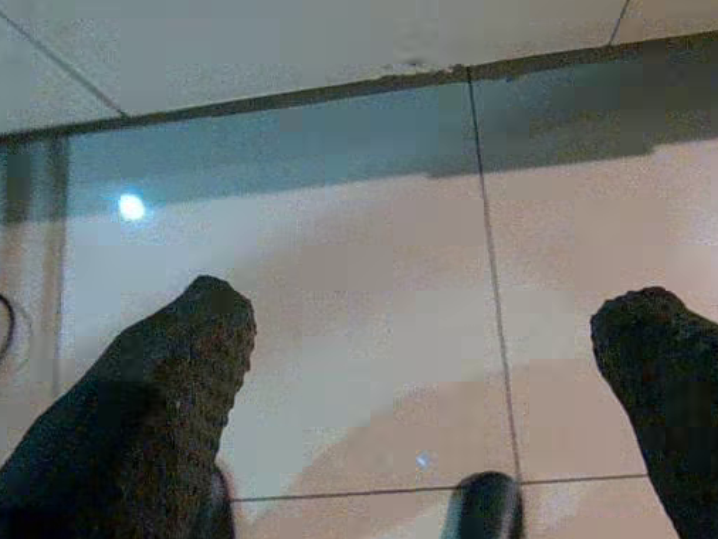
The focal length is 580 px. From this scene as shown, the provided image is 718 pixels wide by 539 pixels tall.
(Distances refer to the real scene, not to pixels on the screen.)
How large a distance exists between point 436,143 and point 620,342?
2.039 feet

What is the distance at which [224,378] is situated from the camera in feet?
0.299

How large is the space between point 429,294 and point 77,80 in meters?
0.439

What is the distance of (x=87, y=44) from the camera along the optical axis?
549 mm

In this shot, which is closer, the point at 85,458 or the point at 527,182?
the point at 85,458

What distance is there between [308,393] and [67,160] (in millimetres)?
465

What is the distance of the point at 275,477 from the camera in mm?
645

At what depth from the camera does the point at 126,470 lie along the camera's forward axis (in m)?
0.063

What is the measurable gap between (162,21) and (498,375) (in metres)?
0.482

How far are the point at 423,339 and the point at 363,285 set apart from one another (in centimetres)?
9.5

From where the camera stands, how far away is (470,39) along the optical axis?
21.89 inches

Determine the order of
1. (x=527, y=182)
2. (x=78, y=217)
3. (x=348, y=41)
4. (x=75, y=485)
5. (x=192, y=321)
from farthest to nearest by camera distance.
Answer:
1. (x=78, y=217)
2. (x=527, y=182)
3. (x=348, y=41)
4. (x=192, y=321)
5. (x=75, y=485)

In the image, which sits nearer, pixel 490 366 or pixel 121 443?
pixel 121 443

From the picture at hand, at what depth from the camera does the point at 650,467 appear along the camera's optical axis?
87mm

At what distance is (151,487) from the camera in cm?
6.8

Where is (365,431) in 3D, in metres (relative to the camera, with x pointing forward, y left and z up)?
(0.637, -0.008, -0.181)

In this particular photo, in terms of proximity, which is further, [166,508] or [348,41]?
[348,41]

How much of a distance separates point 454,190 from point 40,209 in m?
0.549

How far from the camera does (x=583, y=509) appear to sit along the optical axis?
0.570m

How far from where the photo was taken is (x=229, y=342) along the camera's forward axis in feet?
0.305

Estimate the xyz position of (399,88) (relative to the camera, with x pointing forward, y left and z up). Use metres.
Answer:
(0.712, -0.051, 0.226)

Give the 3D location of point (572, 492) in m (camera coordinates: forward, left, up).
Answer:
(0.577, -0.220, -0.230)

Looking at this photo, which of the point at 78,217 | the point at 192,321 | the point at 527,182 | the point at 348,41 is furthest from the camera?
the point at 78,217
